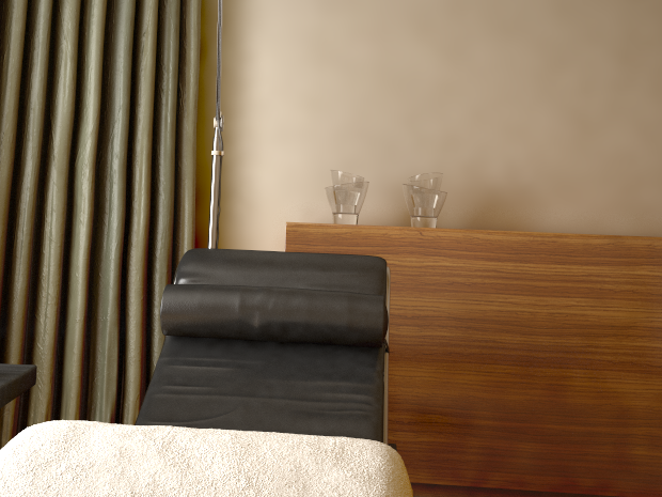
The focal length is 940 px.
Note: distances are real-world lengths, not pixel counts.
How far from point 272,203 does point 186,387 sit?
1388 mm

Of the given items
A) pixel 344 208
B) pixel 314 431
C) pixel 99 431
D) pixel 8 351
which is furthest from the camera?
pixel 344 208

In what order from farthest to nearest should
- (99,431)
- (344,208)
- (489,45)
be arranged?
1. (489,45)
2. (344,208)
3. (99,431)

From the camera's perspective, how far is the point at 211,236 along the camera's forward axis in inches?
112

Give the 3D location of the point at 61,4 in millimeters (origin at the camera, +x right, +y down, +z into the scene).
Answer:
(-894, -806, 3038)

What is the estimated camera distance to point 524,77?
3.52 meters

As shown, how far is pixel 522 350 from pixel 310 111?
3.89ft

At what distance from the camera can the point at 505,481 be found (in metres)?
3.07

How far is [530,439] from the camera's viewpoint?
3069mm

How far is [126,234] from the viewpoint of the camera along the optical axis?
10.6 feet

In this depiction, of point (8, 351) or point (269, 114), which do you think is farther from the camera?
point (269, 114)

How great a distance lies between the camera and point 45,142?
10.1ft

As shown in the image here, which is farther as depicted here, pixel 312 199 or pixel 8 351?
pixel 312 199

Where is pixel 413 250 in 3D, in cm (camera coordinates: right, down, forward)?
(27, 0, 309)

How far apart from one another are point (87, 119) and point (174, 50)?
0.42 meters

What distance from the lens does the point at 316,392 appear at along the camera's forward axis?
2.26m

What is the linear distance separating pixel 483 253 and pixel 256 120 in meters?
1.04

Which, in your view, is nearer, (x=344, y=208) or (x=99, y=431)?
(x=99, y=431)

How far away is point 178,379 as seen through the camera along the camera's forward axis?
2291 mm

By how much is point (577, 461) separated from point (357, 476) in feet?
6.25

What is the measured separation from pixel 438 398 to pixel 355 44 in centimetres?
136

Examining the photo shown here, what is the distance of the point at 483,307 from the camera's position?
3.08 m

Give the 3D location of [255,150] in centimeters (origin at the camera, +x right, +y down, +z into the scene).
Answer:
(-29, -37, 356)
